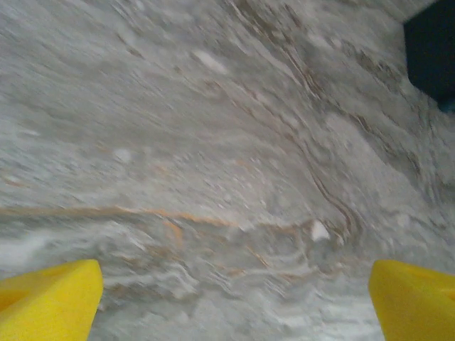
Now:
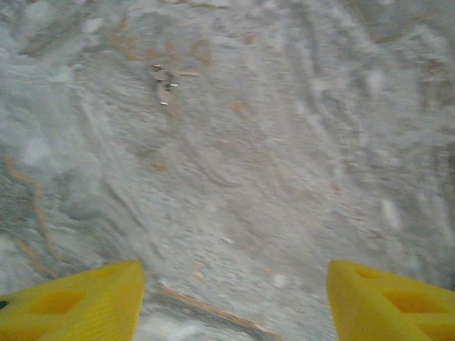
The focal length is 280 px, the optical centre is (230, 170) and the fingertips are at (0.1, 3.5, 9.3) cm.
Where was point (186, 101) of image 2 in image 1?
out of view
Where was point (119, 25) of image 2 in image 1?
out of view
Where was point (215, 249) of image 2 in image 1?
[18, 146]
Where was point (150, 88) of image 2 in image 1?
out of view
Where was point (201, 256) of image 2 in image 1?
[4, 159]
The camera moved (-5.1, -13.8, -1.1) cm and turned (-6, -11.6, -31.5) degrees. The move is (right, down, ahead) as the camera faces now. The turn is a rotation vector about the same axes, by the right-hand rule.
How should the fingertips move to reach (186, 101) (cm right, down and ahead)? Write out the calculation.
In image 1: out of view, so can't triangulate
Estimated depth ≈ 17.2 cm
Right of the camera = (x - centre x) * depth / focal length = (186 - 230) * 17.2 / 280 = -2.7 cm
Down from the camera = (y - centre y) * depth / focal length = (101 - 170) * 17.2 / 280 = -4.2 cm
Offset = (right, down, depth) - fingertips = (-2.7, -4.2, 17.2) - (0.1, 3.5, 9.3) = (-2.8, -7.7, 7.9) cm
Between the fingers? no
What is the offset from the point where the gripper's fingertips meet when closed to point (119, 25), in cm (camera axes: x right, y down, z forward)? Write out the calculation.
In image 1: out of view, so can't triangulate
Estimated depth ≈ 15.6 cm
Right of the camera ≈ -6.3 cm
Down from the camera ≈ -8.2 cm
Offset = (right, down, depth) - fingertips = (-6.3, -8.2, 15.6) - (0.1, 3.5, 9.3) = (-6.4, -11.7, 6.3) cm
Between the fingers? no
